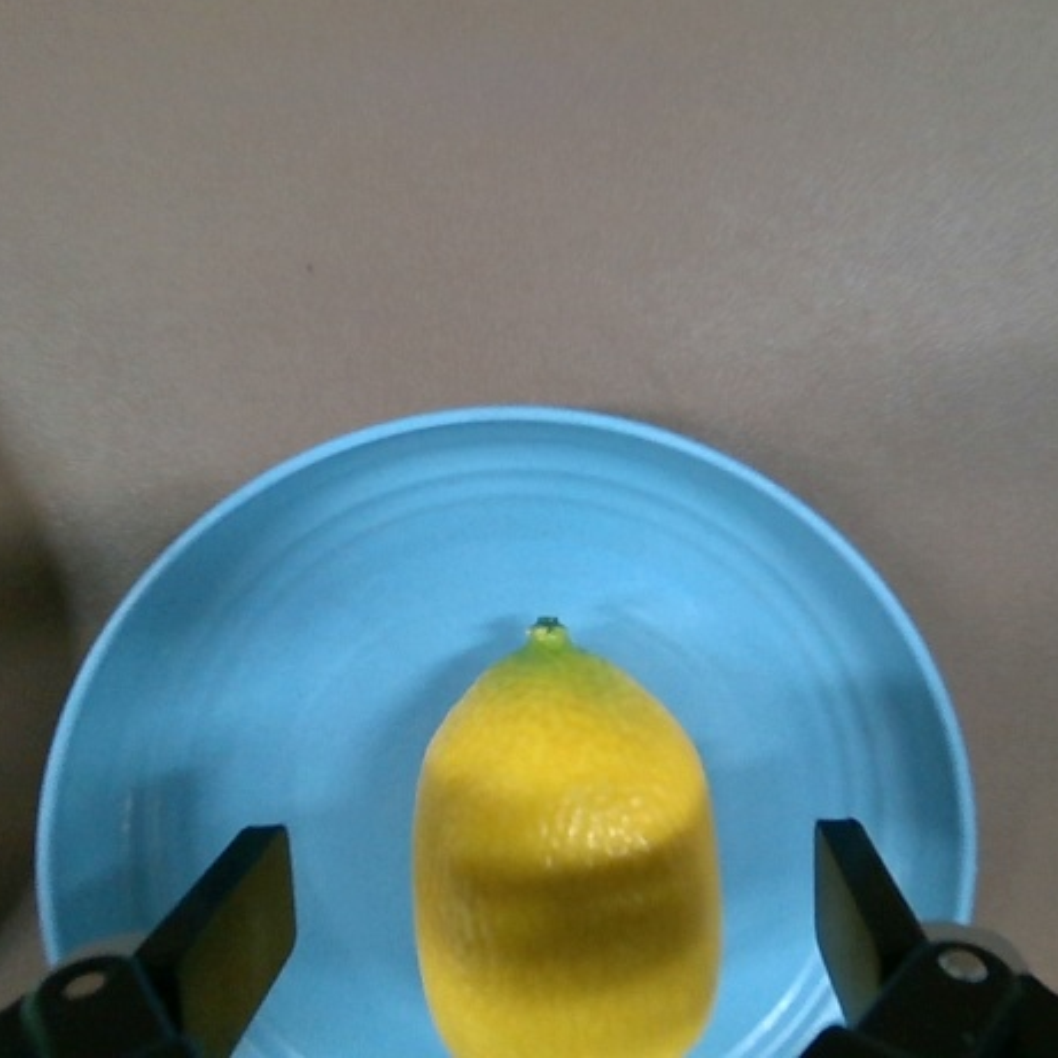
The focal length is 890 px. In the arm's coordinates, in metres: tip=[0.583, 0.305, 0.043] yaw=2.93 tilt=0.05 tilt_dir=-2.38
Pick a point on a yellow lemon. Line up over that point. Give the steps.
Yellow lemon: pixel (563, 843)
Going straight down, the gripper lands at: (555, 834)
Gap right in the picture ≈ 0.003 m
Gap up in the picture ≈ 0.007 m
Picture right, in the arm's axes = (cos(yaw), sin(yaw)) = (cos(2.93), sin(2.93)) = (-0.978, 0.210)
Picture up, in the arm's axes = (-sin(yaw), cos(yaw)) = (-0.210, -0.978)
Move = gap right × picture right + gap up × picture up = 0.003 × (-0.978, 0.210) + 0.007 × (-0.210, -0.978) = (-0.004, -0.006) m
New position = tip + move = (0.583, 0.305) + (-0.004, -0.006) = (0.579, 0.299) m
Distance to move = √((-0.004)² + (-0.006)²) = 0.007 m
Lined up already (within 0.02 m)? 0.007 < 0.02, so yes
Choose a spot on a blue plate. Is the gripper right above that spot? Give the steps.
Blue plate: pixel (219, 668)
Going straight down, the gripper lands at: (555, 834)
Gap right in the picture ≈ -0.070 m
Gap up in the picture ≈ 0.026 m
Picture right, in the arm's axes = (cos(yaw), sin(yaw)) = (cos(2.93), sin(2.93)) = (-0.978, 0.210)
Picture up, in the arm's axes = (-sin(yaw), cos(yaw)) = (-0.210, -0.978)
Move = gap right × picture right + gap up × picture up = -0.070 × (-0.978, 0.210) + 0.026 × (-0.210, -0.978) = (0.063, -0.040) m
New position = tip + move = (0.583, 0.305) + (0.063, -0.040) = (0.646, 0.265) m
Distance to move = √(0.063² + (-0.040)²) = 0.075 m
Lined up (within 0.02 m)? 0.075 ≥ 0.02, so no
